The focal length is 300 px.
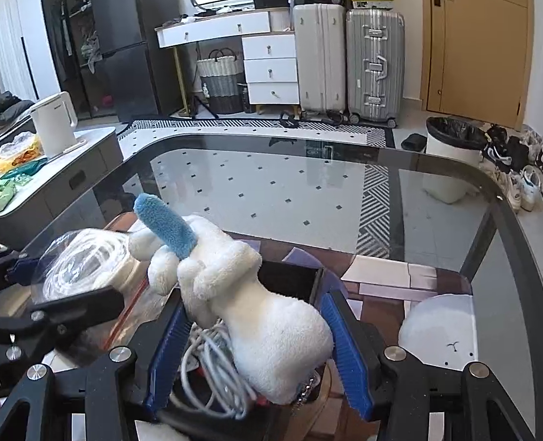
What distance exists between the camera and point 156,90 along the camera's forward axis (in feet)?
6.61

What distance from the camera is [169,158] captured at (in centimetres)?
54.6

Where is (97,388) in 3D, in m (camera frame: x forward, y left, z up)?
(0.058, 0.044, -0.043)

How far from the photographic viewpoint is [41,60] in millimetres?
2060

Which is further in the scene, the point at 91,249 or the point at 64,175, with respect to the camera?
the point at 64,175

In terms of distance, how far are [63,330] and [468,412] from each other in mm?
157

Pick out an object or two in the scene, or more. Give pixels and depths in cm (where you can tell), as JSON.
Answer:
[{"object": "bagged rope", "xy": [87, 266]}, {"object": "kettle", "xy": [53, 125], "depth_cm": 85.4}, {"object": "blue ear", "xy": [166, 224], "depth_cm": 11.6}]

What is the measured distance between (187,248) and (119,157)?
1.14 m

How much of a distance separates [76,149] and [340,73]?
148.1 cm

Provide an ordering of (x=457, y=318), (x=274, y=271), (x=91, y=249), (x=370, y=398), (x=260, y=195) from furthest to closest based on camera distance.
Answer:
(x=260, y=195) > (x=457, y=318) > (x=274, y=271) > (x=91, y=249) > (x=370, y=398)

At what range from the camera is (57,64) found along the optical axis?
2084 millimetres

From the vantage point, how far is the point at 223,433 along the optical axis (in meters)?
0.11

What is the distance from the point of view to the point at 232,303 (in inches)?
4.09

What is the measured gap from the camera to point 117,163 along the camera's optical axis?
1064mm

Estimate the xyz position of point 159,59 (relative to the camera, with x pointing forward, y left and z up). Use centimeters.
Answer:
(192.3, 84.0, 123.1)

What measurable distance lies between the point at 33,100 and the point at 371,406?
376.7 centimetres

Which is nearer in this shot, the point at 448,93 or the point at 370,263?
the point at 370,263

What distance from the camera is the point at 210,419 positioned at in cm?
11.9
